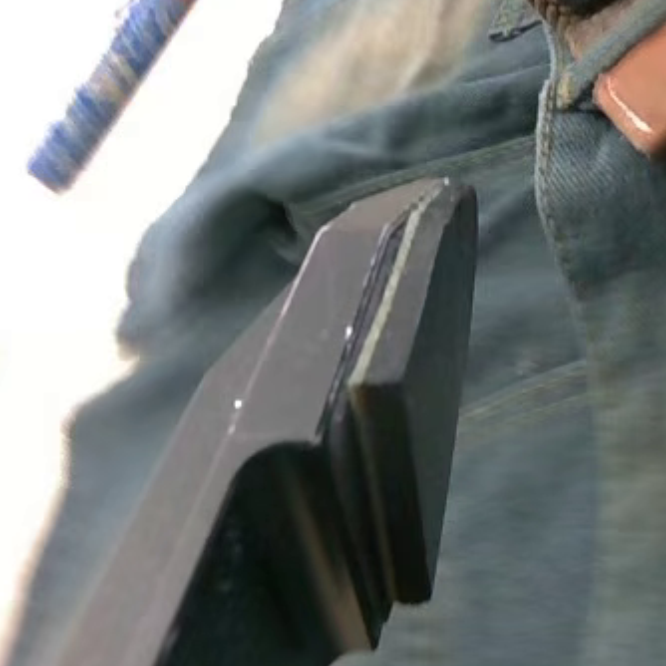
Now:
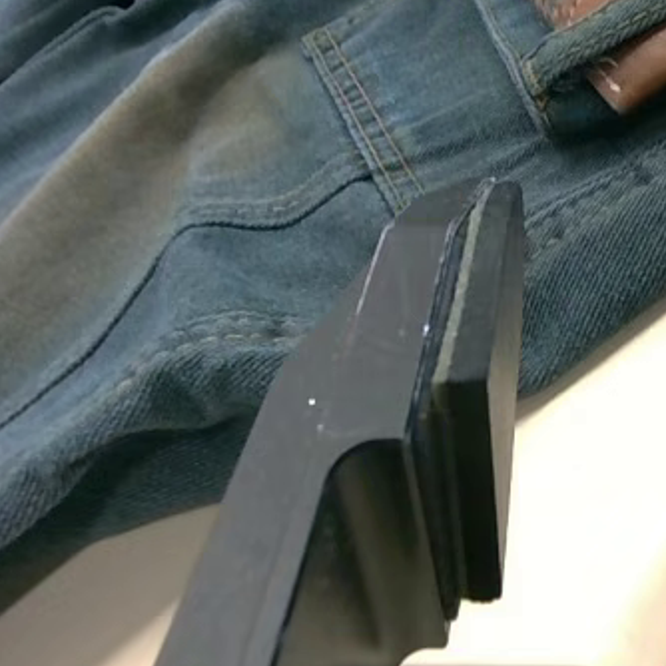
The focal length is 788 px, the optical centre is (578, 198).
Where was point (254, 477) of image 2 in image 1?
on the gripper
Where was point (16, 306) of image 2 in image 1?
hidden
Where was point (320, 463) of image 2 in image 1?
on the gripper
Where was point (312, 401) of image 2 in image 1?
on the gripper
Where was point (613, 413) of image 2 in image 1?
out of view
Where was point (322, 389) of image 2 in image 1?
on the gripper
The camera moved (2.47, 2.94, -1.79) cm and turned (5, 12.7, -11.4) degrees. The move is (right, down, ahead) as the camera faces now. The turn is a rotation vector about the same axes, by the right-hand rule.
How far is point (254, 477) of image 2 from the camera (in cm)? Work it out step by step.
Same point in image 1: it moves with the camera, so can't triangulate
Depth by eye ≈ 5.4 cm
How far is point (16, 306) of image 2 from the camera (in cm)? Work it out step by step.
Same point in image 1: hidden, so can't triangulate
Depth by eye ≈ 22.2 cm
